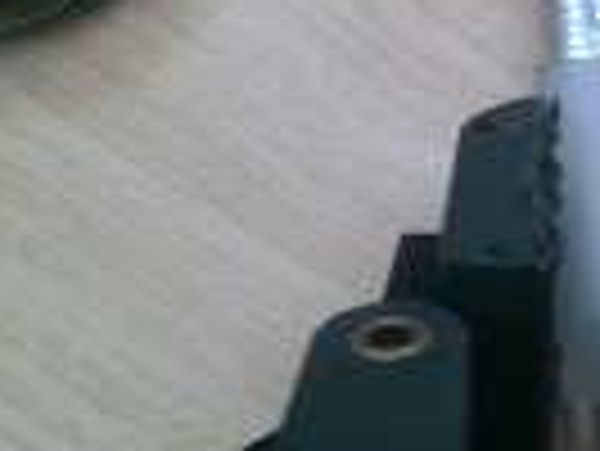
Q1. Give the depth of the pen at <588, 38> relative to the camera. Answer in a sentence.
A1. The z-distance from the camera to the pen at <588, 38> is 9.6 cm.

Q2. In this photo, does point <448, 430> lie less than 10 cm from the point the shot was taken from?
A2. yes

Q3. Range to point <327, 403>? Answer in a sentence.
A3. In this image, the depth of point <327, 403> is roughly 6.6 cm.

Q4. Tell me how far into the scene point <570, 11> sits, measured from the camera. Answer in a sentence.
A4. As far as I can tell, point <570, 11> is 9.7 cm from the camera.

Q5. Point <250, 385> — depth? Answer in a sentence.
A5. From the viewpoint of this photo, point <250, 385> is 11.3 cm away.

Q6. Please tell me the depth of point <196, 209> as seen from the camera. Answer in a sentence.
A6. Point <196, 209> has a depth from the camera of 12.3 cm.

